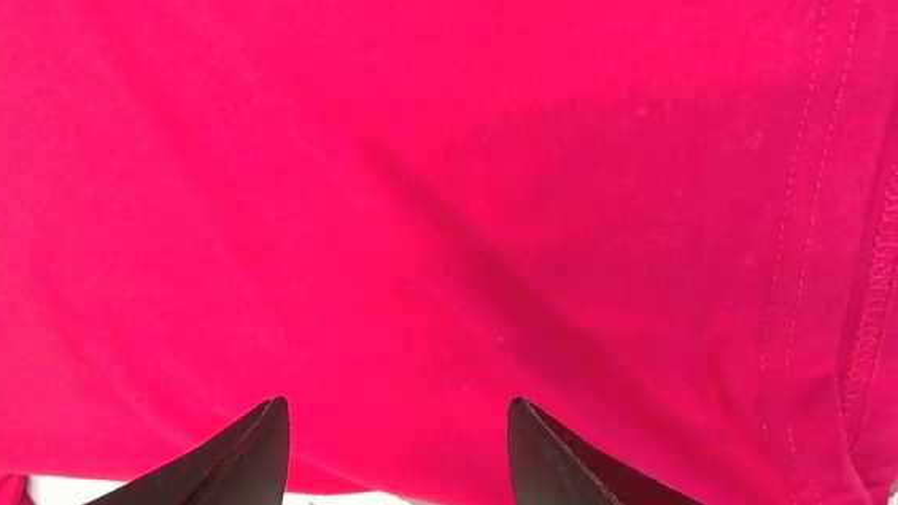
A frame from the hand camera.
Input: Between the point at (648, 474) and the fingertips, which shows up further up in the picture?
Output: the fingertips
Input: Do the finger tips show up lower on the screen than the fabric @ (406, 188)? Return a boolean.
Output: true
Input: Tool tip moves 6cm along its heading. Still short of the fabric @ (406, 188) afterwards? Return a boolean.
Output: true
